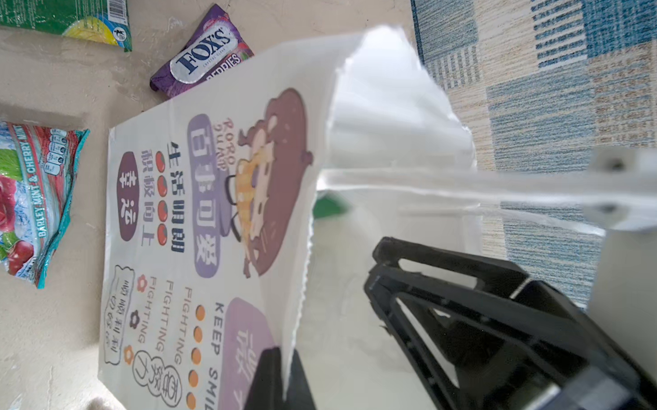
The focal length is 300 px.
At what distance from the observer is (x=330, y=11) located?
0.49 meters

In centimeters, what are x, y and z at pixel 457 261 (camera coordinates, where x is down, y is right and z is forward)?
(2.9, 7.0, 18.3)

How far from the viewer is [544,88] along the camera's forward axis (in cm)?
59.2

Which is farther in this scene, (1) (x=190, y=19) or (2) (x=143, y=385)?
(1) (x=190, y=19)

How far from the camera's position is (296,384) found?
0.257 ft

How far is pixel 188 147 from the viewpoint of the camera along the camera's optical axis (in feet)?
0.45

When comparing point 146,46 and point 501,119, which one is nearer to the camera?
point 146,46

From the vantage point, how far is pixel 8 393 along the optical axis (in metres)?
0.22

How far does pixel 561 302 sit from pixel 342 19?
490 mm

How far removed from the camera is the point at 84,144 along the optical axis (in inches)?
9.97

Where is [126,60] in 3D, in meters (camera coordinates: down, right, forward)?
(-0.142, -0.210, 0.280)

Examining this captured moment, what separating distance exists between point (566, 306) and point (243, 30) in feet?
1.32

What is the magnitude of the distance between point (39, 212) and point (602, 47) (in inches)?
29.96

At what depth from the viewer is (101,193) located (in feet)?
0.86

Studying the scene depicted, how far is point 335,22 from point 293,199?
1.629ft

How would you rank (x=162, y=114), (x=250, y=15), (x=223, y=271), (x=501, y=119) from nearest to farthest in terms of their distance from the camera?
1. (x=223, y=271)
2. (x=162, y=114)
3. (x=250, y=15)
4. (x=501, y=119)

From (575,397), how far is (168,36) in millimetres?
404

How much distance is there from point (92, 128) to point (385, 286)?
297mm

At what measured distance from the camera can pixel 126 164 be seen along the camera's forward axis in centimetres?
20.8

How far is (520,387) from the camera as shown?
0.13m

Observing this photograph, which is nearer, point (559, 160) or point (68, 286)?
point (68, 286)

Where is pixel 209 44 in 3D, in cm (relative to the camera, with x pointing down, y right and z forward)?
(-17.1, -13.5, 31.9)

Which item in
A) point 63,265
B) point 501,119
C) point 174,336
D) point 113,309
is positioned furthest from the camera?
point 501,119
